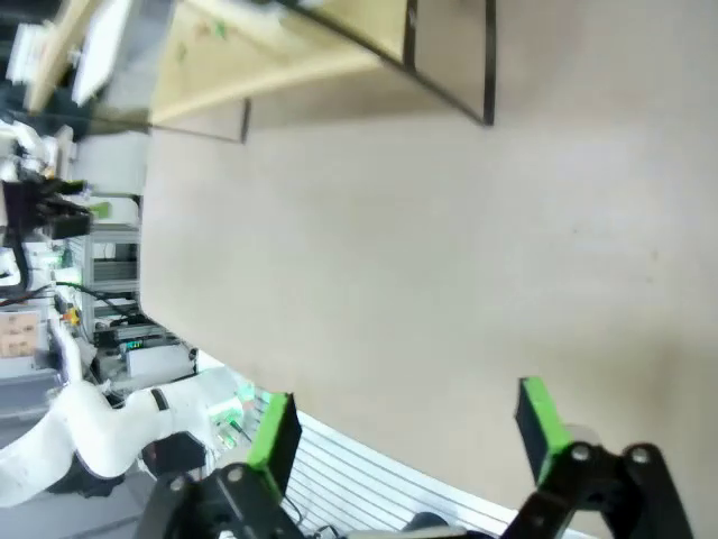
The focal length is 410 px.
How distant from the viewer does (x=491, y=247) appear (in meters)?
0.367

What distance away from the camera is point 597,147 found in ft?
0.971

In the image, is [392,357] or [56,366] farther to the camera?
[56,366]

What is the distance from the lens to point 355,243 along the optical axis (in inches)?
18.44

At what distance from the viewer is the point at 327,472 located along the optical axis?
72.8 centimetres

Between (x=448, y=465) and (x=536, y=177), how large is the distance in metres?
0.313

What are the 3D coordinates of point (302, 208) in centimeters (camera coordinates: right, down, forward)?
(-7.6, -9.1, 52.0)

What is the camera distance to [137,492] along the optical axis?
3099mm

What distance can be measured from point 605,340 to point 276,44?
15.06 inches

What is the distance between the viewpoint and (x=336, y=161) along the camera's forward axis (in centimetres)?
48.0

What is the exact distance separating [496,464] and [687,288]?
25.3 centimetres

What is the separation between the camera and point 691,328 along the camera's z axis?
253mm

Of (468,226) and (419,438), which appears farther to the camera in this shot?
(419,438)

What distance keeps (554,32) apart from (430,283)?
0.286 m

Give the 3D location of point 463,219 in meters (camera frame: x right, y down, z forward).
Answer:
(0.101, -0.057, 0.383)

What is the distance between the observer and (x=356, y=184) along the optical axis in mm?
463

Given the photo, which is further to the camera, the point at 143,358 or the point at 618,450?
the point at 143,358

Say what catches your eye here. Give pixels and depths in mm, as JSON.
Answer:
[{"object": "shelf", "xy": [258, 62], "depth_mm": 318}]
